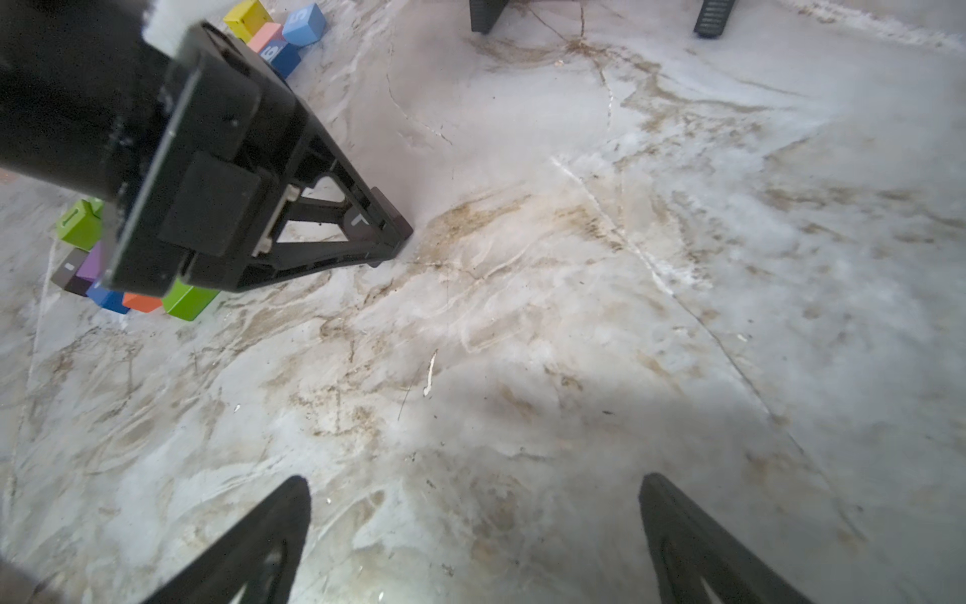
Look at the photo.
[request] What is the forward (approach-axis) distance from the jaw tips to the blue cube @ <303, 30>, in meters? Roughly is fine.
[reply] Something like 0.30 meters.
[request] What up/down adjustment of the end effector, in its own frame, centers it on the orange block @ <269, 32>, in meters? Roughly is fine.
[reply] Shift 0.15 meters up.
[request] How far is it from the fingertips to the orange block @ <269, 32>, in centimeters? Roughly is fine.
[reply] Close to 40 centimeters.
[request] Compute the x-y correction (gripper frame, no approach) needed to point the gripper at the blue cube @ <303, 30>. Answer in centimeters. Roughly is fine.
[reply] The gripper should go 16 centimeters left and 15 centimeters up.
